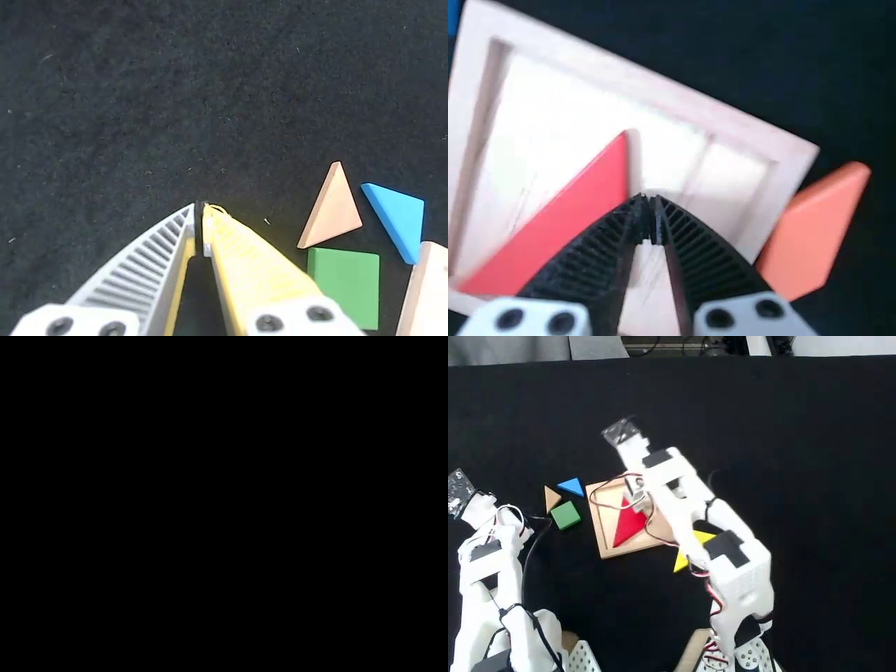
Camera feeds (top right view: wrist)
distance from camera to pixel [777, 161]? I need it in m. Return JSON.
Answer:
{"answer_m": 0.122}
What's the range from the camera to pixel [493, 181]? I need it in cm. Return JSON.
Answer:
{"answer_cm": 12.8}
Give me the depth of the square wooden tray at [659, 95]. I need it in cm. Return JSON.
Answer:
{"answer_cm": 11.6}
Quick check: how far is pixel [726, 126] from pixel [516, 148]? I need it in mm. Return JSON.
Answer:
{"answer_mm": 82}
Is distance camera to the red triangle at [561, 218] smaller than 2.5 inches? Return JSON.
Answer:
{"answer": false}
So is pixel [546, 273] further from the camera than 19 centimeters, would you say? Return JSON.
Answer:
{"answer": false}
